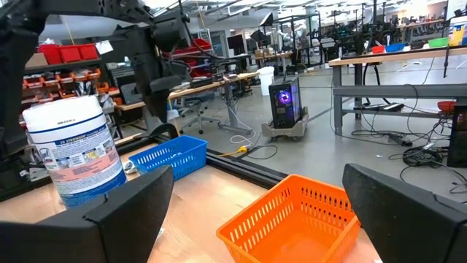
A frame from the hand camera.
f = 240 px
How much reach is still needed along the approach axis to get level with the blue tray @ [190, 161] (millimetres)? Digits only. 375
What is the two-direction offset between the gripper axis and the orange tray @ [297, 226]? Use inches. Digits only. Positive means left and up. (-3.0, -7.3)
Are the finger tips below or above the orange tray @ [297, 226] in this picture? above
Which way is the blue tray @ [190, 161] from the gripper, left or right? left
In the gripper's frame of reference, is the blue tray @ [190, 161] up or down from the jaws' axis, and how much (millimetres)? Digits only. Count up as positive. -189
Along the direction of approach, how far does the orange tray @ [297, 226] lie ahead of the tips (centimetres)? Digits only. 16.8
